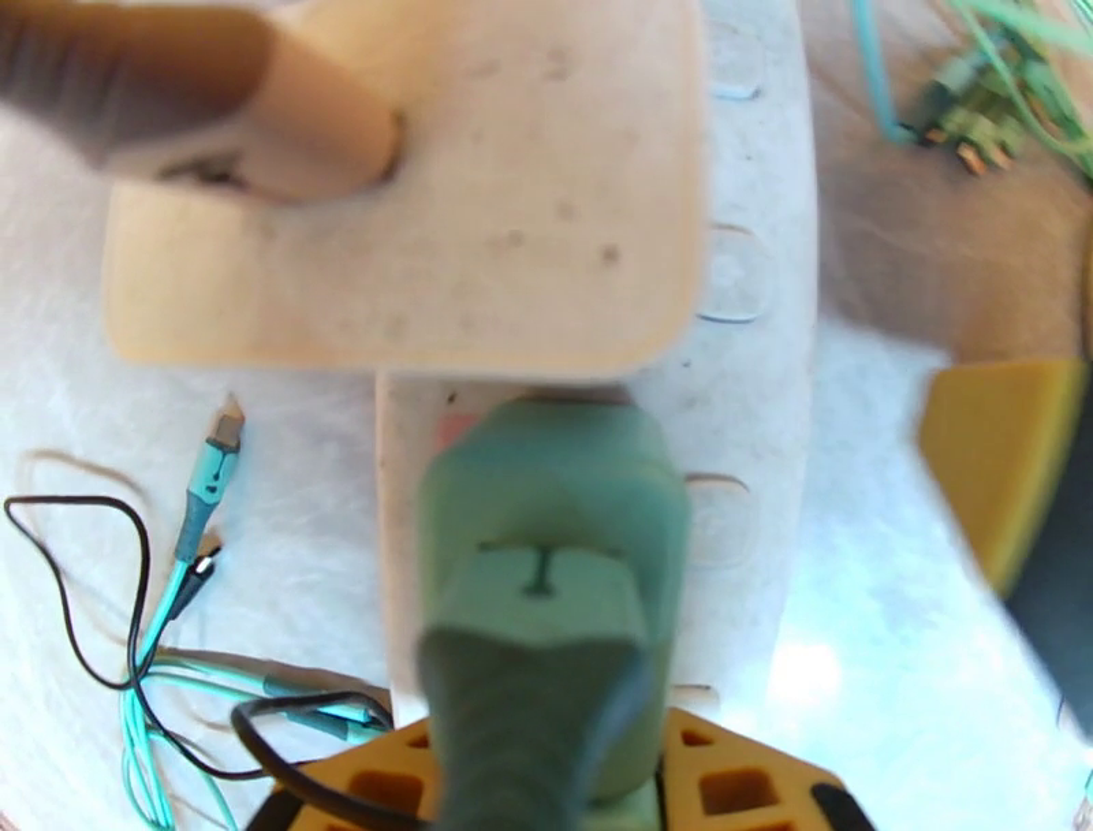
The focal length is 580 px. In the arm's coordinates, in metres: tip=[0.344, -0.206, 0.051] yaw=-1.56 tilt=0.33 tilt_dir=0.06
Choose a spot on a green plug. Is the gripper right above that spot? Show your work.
Green plug: pixel (547, 533)
Going straight down, the gripper lands at: (561, 613)
Gap right in the image ≈ -0.003 m
Gap up in the image ≈ 0.042 m
Image right, in the arm's axes = (cos(yaw), sin(yaw)) = (cos(-1.56), sin(-1.56)) = (0.011, -1.000)
Image up, in the arm's axes = (-sin(yaw), cos(yaw)) = (1.000, 0.011)
Move = gap right × image right + gap up × image up = -0.003 × (0.011, -1.000) + 0.042 × (1.000, 0.011) = (0.042, 0.003) m
Goal = tip + move = (0.344, -0.206) + (0.042, 0.003) = (0.386, -0.203) m
Distance to move = √(0.042² + 0.003²) = 0.042 m
Lined up (within 0.02 m)? 0.042 ≥ 0.02, so no
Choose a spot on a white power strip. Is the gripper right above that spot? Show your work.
White power strip: pixel (758, 342)
Going straight down, the gripper lands at: (561, 613)
Gap right in the image ≈ 0.034 m
Gap up in the image ≈ 0.064 m
Image right, in the arm's axes = (cos(yaw), sin(yaw)) = (cos(-1.56), sin(-1.56)) = (0.011, -1.000)
Image up, in the arm's axes = (-sin(yaw), cos(yaw)) = (1.000, 0.011)
Move = gap right × image right + gap up × image up = 0.034 × (0.011, -1.000) + 0.064 × (1.000, 0.011) = (0.064, -0.033) m
Goal = tip + move = (0.344, -0.206) + (0.064, -0.033) = (0.408, -0.239) m
Distance to move = √(0.064² + (-0.033)²) = 0.072 m
Lined up (within 0.02 m)? 0.072 ≥ 0.02, so no
